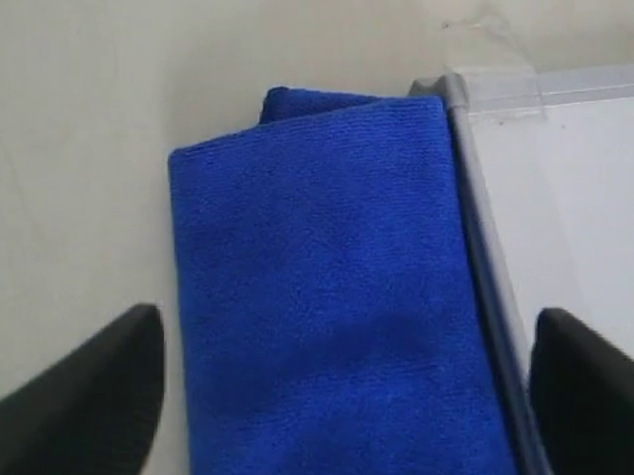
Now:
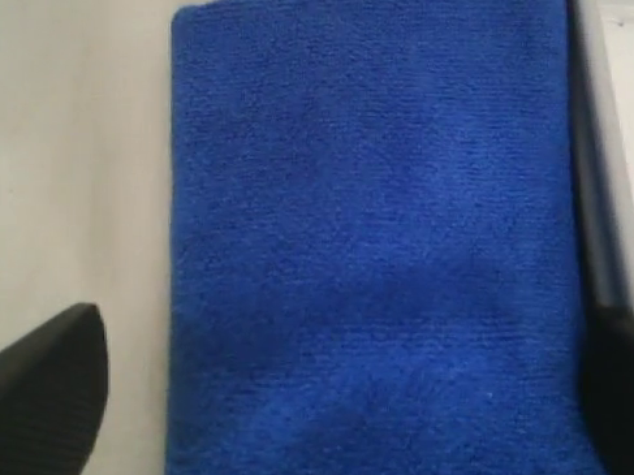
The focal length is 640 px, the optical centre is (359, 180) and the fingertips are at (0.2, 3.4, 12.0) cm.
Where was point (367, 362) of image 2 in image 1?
[327, 397]
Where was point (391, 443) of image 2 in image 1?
[349, 454]
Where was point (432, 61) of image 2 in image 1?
[357, 173]
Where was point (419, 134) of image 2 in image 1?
[352, 226]
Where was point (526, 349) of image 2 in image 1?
[440, 374]
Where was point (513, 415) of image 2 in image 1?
[436, 425]
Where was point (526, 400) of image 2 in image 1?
[443, 412]
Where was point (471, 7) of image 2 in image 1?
[380, 132]
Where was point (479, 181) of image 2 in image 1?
[398, 255]
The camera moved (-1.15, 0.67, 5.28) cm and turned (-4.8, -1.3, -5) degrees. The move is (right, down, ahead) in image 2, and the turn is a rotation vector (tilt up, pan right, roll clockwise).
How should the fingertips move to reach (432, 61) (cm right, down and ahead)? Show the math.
Match in image 1: (357, 173)
Lens distortion: small
With the camera's turn undone = (357, 173) rotated by (4.8, 1.3, 5) degrees = (375, 120)
Disparity in y = 120 − 61 = 59 px
Pixels from centre = 120 − 180 = -60 px
Depth = (focal length × move down − pixels from centre × move ahead) / disparity = (640 × 0.67 − (-60) × 5.28) / 59 = (428.8 − (-316.8)) / 59 = 745.6 / 59 = 12.6 cm
Right of the camera = (x − centre x) × depth / focal length = (432 − 359) × 12.6 / 640 = 1.4 cm
Down from the camera = (y − centre y) × depth / focal length = (61 − 180) × 12.6 / 640 = -2.3 cm
From the fingertips = (right, down, depth) − fingertips = (1.4, -2.3, 12.6) − (0.2, 3.4, 12.0) = (1.2, -5.7, 0.6) cm
Between the fingers? no
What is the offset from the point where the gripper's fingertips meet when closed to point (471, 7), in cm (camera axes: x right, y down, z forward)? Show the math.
Match in image 1: (380, 132)
Lens distortion: small
With the camera's turn undone = (380, 132) rotated by (4.8, 1.3, 5) degrees = (401, 80)
Disparity in y = 80 − 7 = 73 px
Pixels from centre = 80 − 180 = -100 px
Depth = (focal length × move down − pixels from centre × move ahead) / disparity = (640 × 0.67 − (-100) × 5.28) / 73 = (428.8 − (-528)) / 73 = 956.8 / 73 = 13.1 cm
Right of the camera = (x − centre x) × depth / focal length = (471 − 359) × 13.1 / 640 = 2.3 cm
Down from the camera = (y − centre y) × depth / focal length = (7 − 180) × 13.1 / 640 = -3.5 cm
From the fingertips = (right, down, depth) − fingertips = (2.3, -3.5, 13.1) − (0.2, 3.4, 12.0) = (2.1, -6.9, 1.1) cm
Between the fingers? no
